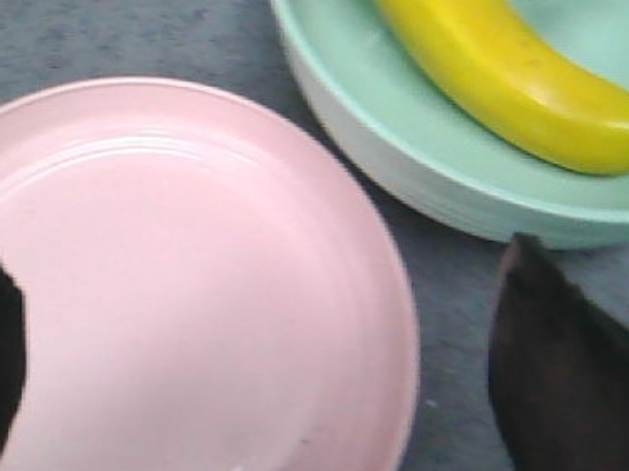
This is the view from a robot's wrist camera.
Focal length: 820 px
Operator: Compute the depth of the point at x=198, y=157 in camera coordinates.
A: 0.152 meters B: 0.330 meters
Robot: B: 0.330 meters
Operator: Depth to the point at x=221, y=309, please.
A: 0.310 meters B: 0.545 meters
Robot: A: 0.310 meters
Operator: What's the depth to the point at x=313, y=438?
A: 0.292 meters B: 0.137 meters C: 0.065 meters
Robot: A: 0.292 meters
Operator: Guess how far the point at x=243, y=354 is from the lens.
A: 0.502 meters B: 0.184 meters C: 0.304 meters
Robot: C: 0.304 meters
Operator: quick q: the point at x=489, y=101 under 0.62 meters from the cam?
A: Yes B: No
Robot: A: Yes
